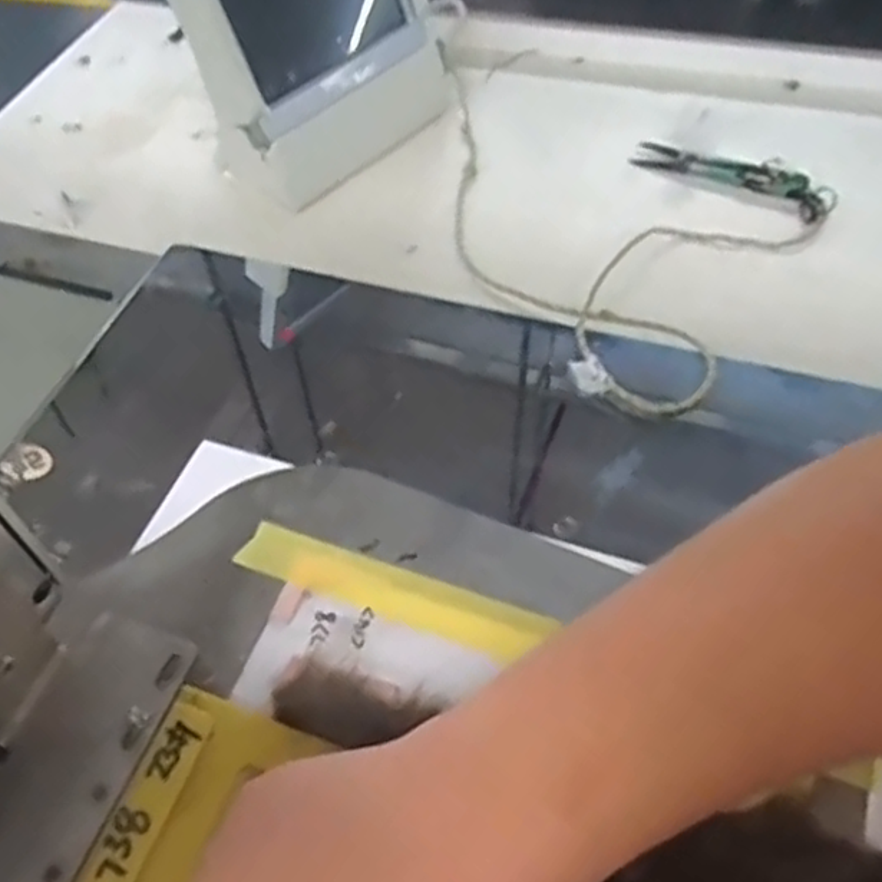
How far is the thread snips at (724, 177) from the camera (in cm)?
55.3
